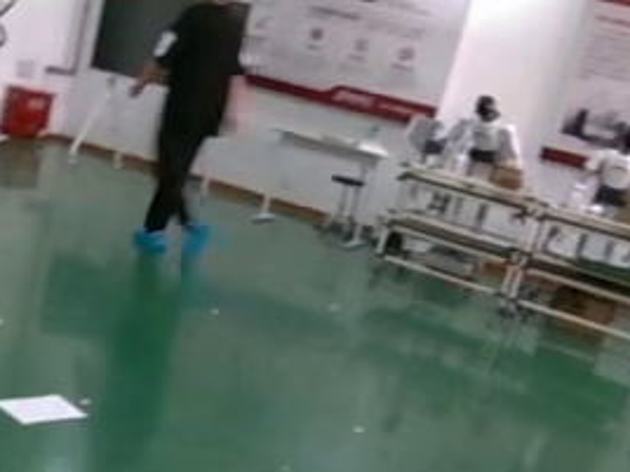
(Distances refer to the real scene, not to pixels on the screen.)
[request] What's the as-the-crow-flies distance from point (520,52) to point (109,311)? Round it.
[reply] I get 14 feet.
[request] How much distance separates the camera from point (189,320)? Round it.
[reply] Its depth is about 15 feet.
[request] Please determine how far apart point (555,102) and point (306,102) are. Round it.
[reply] approx 6 feet
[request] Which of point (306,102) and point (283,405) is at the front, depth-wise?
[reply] The closer one is point (283,405).
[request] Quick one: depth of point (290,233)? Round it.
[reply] It's about 25 feet away.
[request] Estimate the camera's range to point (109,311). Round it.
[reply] Roughly 14 feet from the viewpoint.
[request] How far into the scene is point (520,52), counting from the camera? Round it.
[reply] That's 23 feet.
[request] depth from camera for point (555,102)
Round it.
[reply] Close to 23 feet.
